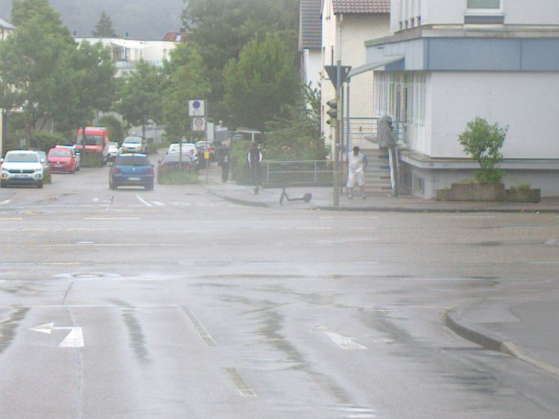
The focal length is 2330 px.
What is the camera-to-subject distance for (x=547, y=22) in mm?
68623

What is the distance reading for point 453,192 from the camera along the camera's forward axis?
6599 centimetres

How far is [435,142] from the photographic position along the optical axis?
7467 cm

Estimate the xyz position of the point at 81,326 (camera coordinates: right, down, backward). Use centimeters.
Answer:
(-227, 134, -2661)

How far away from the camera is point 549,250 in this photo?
47.9 m

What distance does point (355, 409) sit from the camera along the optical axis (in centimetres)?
1723

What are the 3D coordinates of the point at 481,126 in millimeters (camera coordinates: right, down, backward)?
(5923, -2411, -68826)

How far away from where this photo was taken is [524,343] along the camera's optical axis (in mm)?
24343

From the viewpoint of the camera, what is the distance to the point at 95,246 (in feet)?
162

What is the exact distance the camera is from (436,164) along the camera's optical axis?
7309 cm

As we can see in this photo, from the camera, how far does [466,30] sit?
68.5 m
